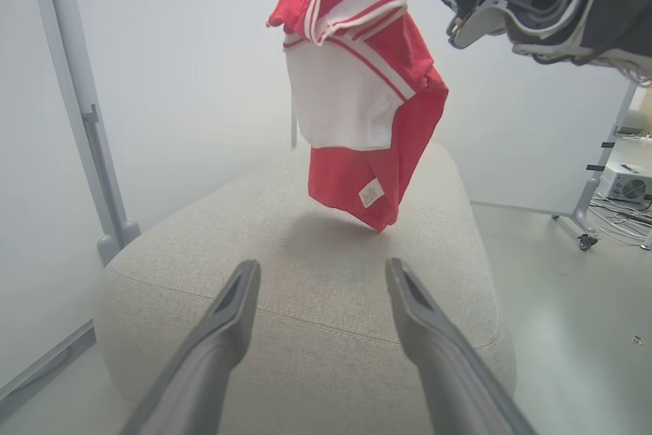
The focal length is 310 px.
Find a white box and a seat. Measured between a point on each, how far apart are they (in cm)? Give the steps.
White box: at (627, 184), depth ≈ 180.2 cm
Seat: at (302, 308), depth ≈ 35.3 cm
Difference in the image plane ≈ 186.3 cm
Depth difference = 180.2 - 35.3 = 144.9 cm
Total distance = √(difference in the image plane² + depth difference²) = √(186.3² + 144.9²) = 236.0 cm
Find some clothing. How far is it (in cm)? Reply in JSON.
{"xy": [360, 116], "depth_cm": 31.0}
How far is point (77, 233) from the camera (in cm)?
62.8
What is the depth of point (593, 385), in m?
0.69
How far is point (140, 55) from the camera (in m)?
0.69
